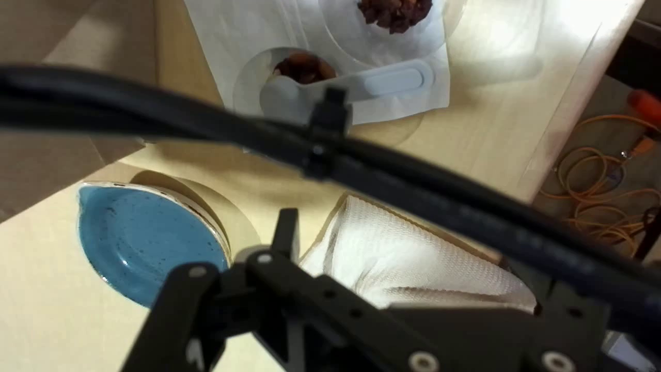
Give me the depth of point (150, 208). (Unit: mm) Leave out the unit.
424

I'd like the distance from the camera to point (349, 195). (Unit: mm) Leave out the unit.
374

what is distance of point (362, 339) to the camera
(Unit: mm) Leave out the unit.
76

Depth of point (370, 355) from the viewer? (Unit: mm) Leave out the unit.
73

